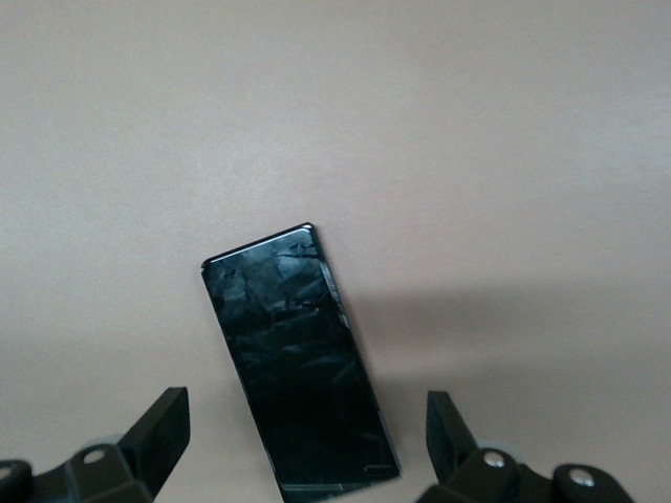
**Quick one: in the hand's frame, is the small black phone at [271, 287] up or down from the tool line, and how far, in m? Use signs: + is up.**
0.031

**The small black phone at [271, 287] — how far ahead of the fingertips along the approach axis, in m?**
0.077

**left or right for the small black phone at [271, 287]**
left

